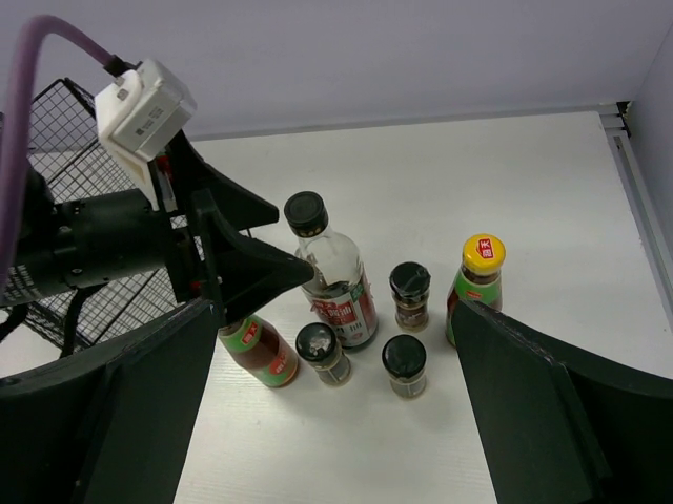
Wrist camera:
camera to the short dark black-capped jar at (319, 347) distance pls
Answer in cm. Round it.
Approximately 40 centimeters.

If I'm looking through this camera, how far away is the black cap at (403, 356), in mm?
Approximately 383 millimeters.

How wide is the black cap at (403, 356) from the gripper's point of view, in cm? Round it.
Approximately 4 centimeters.

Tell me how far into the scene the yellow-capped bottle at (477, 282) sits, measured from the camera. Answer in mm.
Approximately 347 millimeters.

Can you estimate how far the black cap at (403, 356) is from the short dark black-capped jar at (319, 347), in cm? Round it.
Approximately 8 centimeters.

